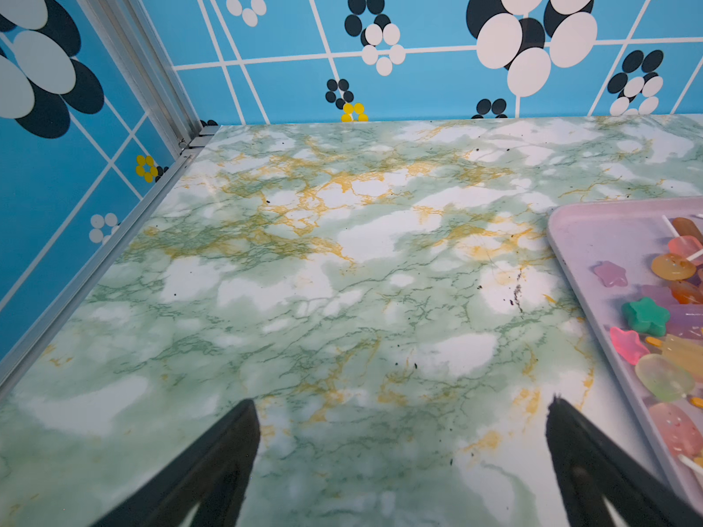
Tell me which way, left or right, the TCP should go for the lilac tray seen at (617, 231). Right.
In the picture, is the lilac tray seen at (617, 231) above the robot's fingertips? Yes.
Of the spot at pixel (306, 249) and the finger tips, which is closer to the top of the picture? The spot at pixel (306, 249).
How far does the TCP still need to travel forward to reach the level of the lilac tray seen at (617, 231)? ~16.5 centimetres.
